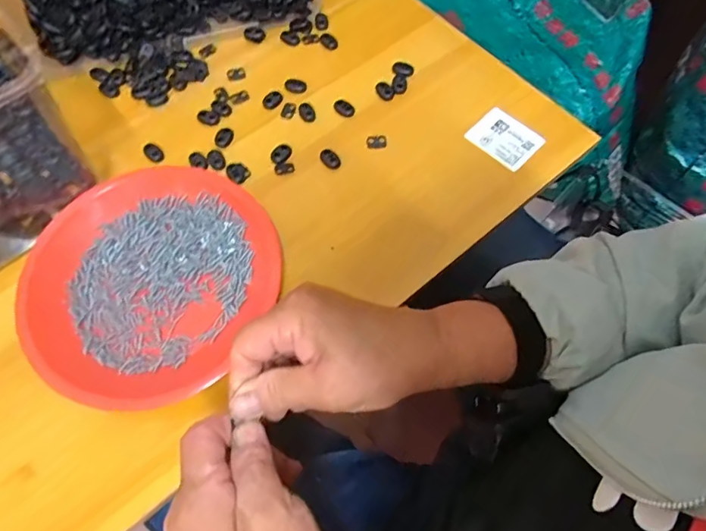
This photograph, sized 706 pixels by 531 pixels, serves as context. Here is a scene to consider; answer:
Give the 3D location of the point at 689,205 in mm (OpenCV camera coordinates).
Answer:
(572, -101, 814)

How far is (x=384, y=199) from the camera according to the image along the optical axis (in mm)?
424

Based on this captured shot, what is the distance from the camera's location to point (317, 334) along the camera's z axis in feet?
0.832

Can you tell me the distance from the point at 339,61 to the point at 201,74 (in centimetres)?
13.9

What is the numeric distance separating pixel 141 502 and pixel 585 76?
845mm

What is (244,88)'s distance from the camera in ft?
1.563

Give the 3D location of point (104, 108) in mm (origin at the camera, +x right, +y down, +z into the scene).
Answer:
(-242, -153, 467)

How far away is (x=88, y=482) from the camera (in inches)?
13.55

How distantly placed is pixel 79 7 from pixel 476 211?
42.6cm

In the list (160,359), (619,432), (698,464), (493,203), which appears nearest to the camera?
(698,464)

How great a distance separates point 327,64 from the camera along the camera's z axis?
48.8 centimetres

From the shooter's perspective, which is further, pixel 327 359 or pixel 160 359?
pixel 160 359

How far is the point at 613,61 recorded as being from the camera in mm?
788

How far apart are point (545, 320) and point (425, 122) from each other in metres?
0.245

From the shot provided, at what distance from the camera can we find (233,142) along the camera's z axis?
44.6 cm

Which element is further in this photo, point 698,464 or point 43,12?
point 43,12

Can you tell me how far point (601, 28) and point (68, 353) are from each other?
2.962 feet

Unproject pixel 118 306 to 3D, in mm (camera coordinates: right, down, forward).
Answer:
(-184, 32, 377)

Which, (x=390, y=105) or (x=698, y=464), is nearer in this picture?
(x=698, y=464)

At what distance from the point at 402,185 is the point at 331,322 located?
0.698 feet

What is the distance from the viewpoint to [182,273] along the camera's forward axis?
0.387 metres

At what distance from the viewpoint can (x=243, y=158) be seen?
438mm

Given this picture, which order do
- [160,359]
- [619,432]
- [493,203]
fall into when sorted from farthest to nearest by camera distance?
[493,203]
[160,359]
[619,432]
